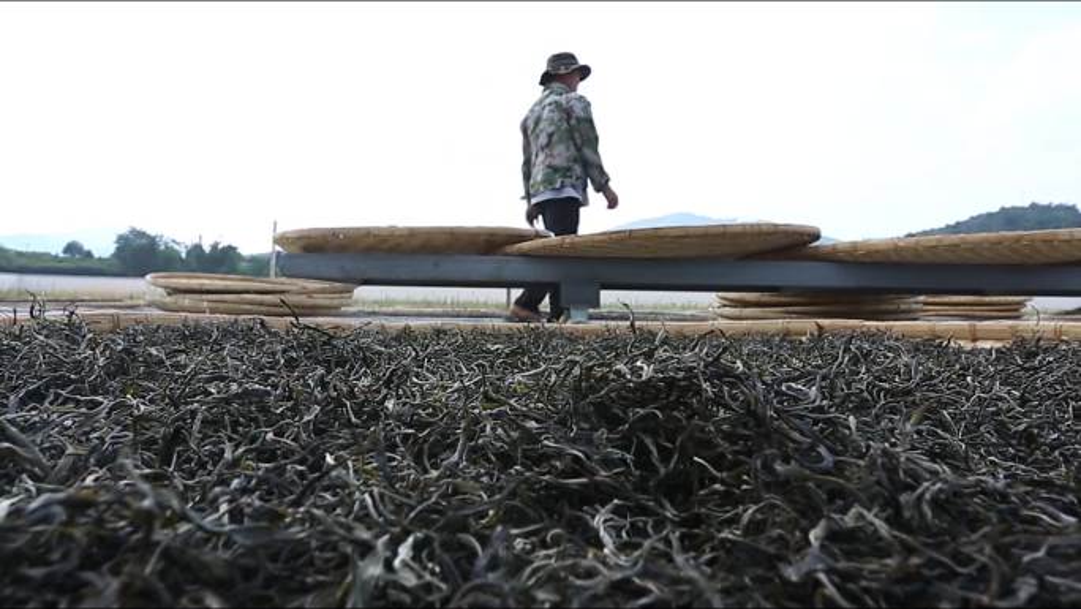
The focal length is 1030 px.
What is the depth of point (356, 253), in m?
5.057
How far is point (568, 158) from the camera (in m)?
6.005
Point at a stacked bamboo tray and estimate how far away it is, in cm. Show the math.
Location: (247, 295)
Edge pixels: (147, 282), (351, 299)
Size in pixels = √((351 − 147)² + (299 − 282)²) = 205 px
Physical size ≈ 93.1 cm
Depth = focal length × physical size / size in pixels = 1030 × 93.1 / 205 = 467.8 cm
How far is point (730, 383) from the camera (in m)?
2.325
